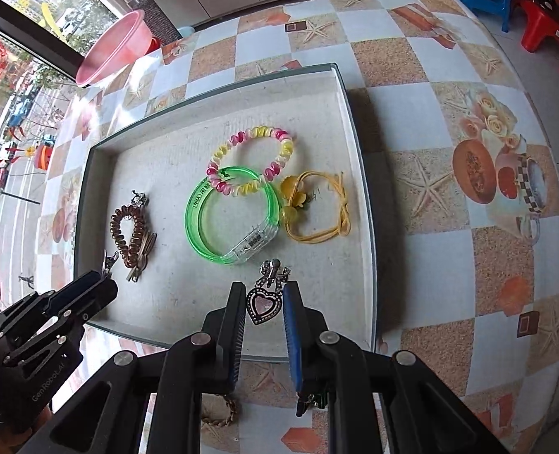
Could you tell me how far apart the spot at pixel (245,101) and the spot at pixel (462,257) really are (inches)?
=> roughly 8.7in
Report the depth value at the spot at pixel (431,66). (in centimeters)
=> About 17.3cm from the camera.
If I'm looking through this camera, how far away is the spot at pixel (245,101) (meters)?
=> About 0.210m.
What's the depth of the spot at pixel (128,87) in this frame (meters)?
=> About 0.297m.
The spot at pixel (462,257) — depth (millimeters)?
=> Looks like 150mm.
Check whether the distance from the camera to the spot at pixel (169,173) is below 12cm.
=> No
